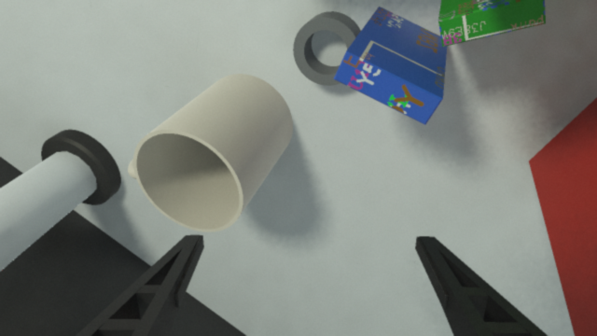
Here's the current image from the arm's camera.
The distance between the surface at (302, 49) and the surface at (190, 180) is 13.9 cm.
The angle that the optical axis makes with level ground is 52°.
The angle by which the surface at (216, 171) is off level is 90°.
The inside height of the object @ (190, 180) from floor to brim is 10.0 cm.
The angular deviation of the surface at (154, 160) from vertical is 0°.
